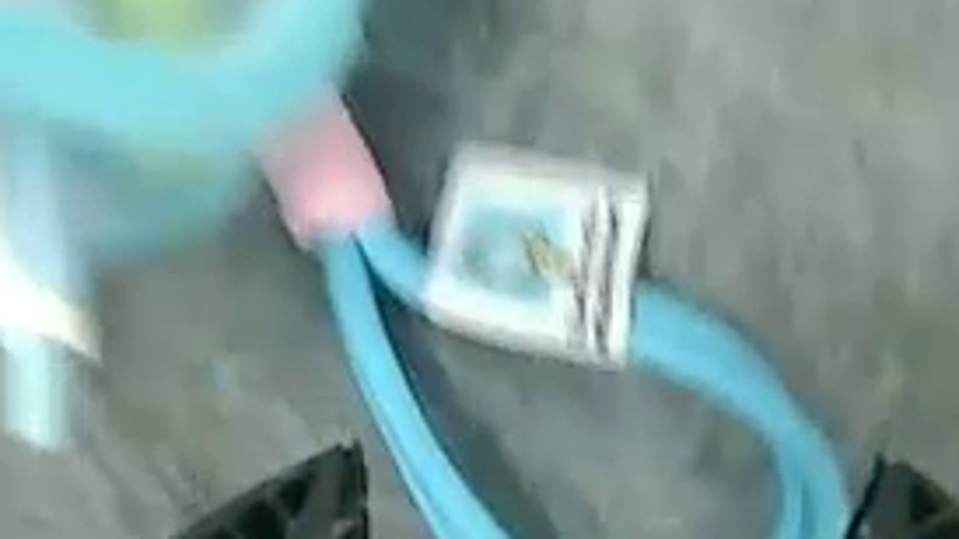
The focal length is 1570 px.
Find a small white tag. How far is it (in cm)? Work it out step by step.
Position in the image: (537, 257)
Edges: (430, 234), (636, 273)
Size in the image = √((636 − 430)² + (273 − 234)²) = 210 px
Physical size ≈ 3.1 cm
Distance = focal length × physical size ÷ size in the image = 1570 × 3.1 ÷ 210 = 23.2 cm
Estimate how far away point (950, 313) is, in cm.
23.9
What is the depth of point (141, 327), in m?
0.23
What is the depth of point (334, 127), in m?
0.23
